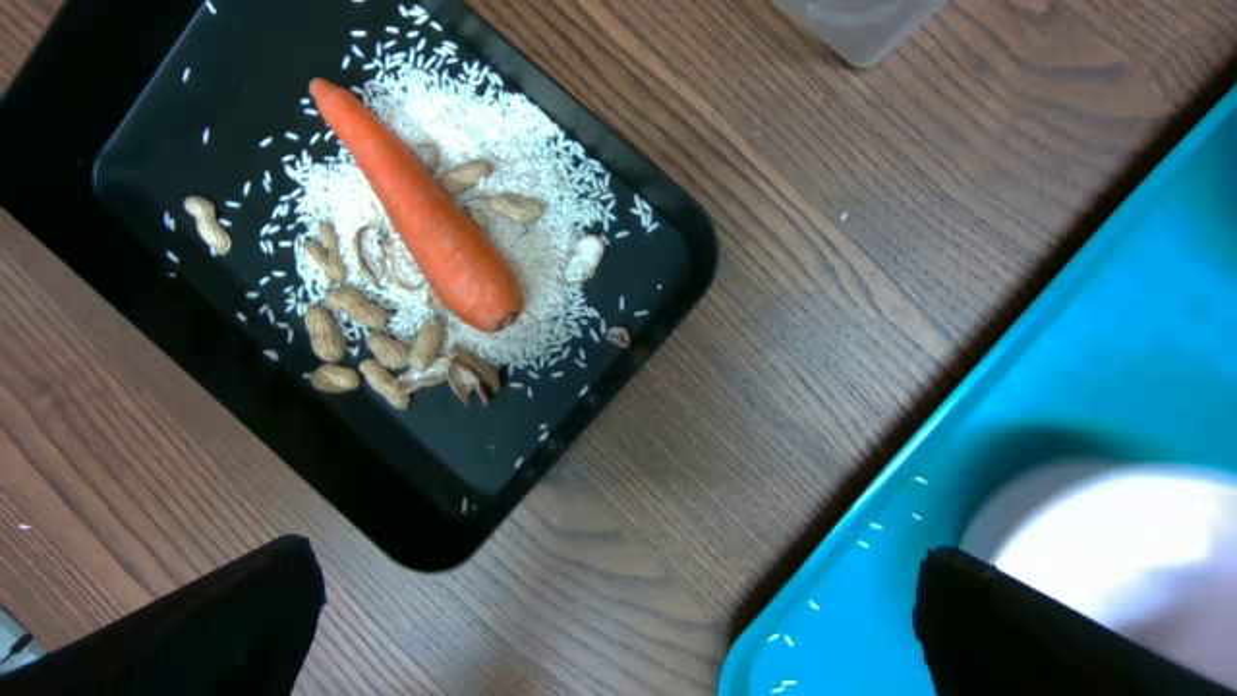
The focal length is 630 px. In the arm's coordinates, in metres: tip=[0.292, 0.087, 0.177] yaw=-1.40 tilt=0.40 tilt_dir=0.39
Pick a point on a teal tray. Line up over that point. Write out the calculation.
Teal tray: at (1102, 383)
Where the gripper would land: (655, 401)
Gap right in the picture ≈ 0.181 m
Gap up in the picture ≈ 0.012 m
Picture right, in the arm's axes = (cos(yaw), sin(yaw)) = (cos(-1.40), sin(-1.40)) = (0.170, -0.985)
Picture up, in the arm's axes = (-sin(yaw), cos(yaw)) = (0.985, 0.170)
Move = gap right × picture right + gap up × picture up = 0.181 × (0.170, -0.985) + 0.012 × (0.985, 0.170) = (0.043, -0.176) m
Target = tip + move = (0.292, 0.087) + (0.043, -0.176) = (0.335, -0.089) m
Distance to move = √(0.043² + (-0.176)²) = 0.181 m
Lined up before the move (within 0.02 m)? 0.181 ≥ 0.02, so no
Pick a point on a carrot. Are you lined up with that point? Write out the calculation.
Carrot: at (470, 277)
Where the gripper would land: (655, 401)
Gap right in the picture ≈ -0.069 m
Gap up in the picture ≈ 0.052 m
Picture right, in the arm's axes = (cos(yaw), sin(yaw)) = (cos(-1.40), sin(-1.40)) = (0.170, -0.985)
Picture up, in the arm's axes = (-sin(yaw), cos(yaw)) = (0.985, 0.170)
Move = gap right × picture right + gap up × picture up = -0.069 × (0.170, -0.985) + 0.052 × (0.985, 0.170) = (0.039, 0.077) m
Target = tip + move = (0.292, 0.087) + (0.039, 0.077) = (0.331, 0.164) m
Distance to move = √(0.039² + 0.077²) = 0.086 m
Lined up (within 0.02 m)? 0.086 ≥ 0.02, so no
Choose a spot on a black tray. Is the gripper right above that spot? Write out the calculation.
Black tray: at (105, 157)
Where the gripper would land: (655, 401)
Gap right in the picture ≈ -0.258 m
Gap up in the picture ≈ 0.107 m
Picture right, in the arm's axes = (cos(yaw), sin(yaw)) = (cos(-1.40), sin(-1.40)) = (0.170, -0.985)
Picture up, in the arm's axes = (-sin(yaw), cos(yaw)) = (0.985, 0.170)
Move = gap right × picture right + gap up × picture up = -0.258 × (0.170, -0.985) + 0.107 × (0.985, 0.170) = (0.062, 0.272) m
Target = tip + move = (0.292, 0.087) + (0.062, 0.272) = (0.354, 0.359) m
Distance to move = √(0.062² + 0.272²) = 0.279 m
Lined up (within 0.02 m)? 0.279 ≥ 0.02, so no
